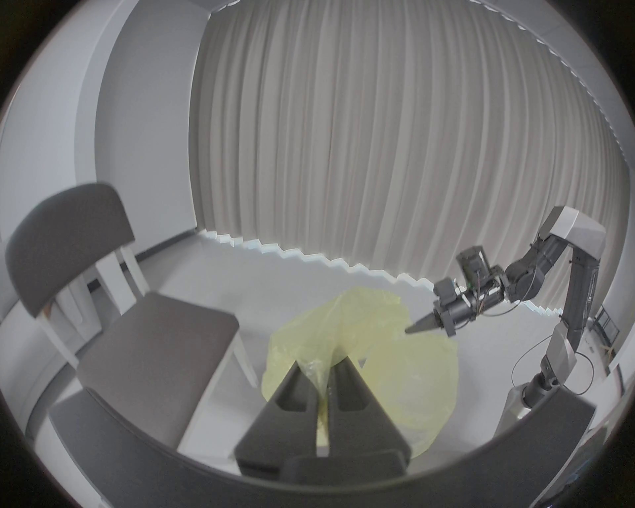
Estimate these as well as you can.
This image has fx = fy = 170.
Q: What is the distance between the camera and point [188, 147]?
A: 1.383 metres
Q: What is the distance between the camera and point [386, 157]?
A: 1.058 metres
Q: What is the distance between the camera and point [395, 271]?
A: 1.381 metres
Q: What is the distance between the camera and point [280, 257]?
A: 1.542 metres
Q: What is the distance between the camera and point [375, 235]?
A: 1.316 metres
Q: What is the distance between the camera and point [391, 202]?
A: 1.156 metres
